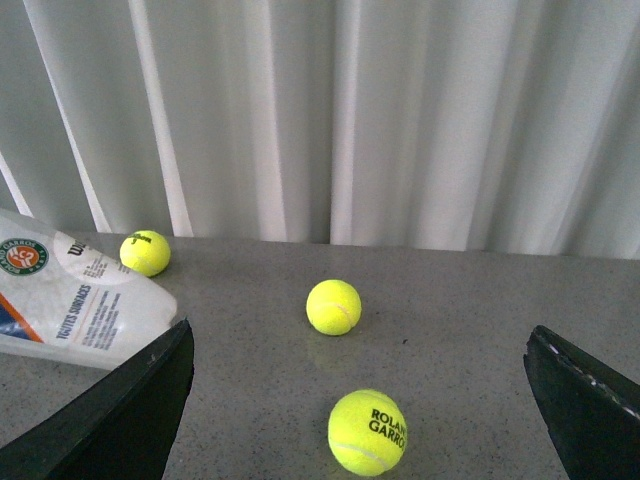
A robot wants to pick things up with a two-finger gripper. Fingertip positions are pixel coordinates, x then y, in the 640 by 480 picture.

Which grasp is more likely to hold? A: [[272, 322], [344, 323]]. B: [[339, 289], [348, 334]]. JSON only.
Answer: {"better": "B", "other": "slips"}

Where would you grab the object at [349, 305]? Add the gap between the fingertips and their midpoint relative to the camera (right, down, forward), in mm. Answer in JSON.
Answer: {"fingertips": [[297, 307], [370, 308]], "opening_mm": 90, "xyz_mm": [17, 78, 496]}

